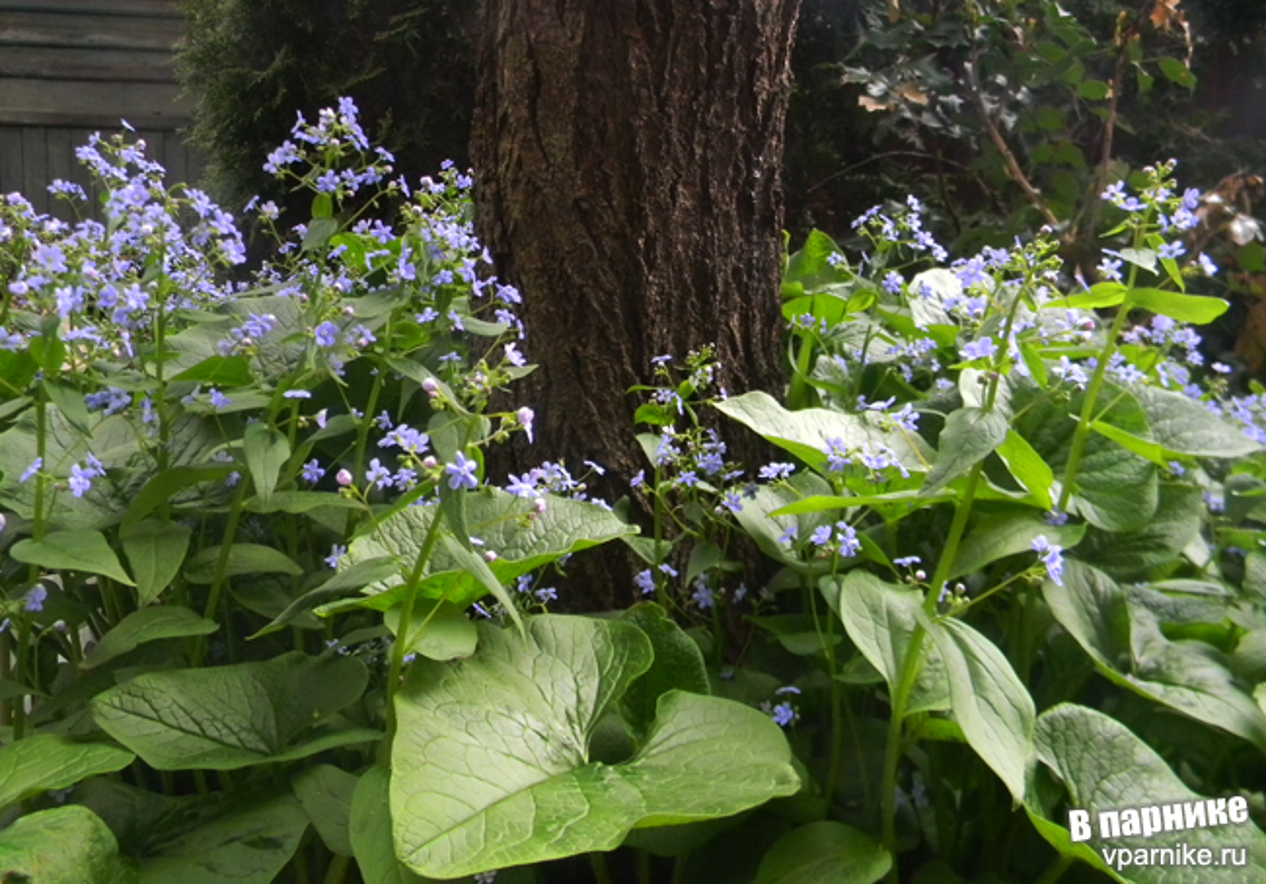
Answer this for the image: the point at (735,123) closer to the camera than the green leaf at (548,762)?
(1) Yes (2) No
2
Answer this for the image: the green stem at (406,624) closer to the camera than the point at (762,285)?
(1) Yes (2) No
1
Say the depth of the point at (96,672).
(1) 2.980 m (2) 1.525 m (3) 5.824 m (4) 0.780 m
4
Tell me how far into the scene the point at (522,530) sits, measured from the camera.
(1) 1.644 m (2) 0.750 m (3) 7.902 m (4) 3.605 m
2
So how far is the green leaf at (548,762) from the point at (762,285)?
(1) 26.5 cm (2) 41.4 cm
2
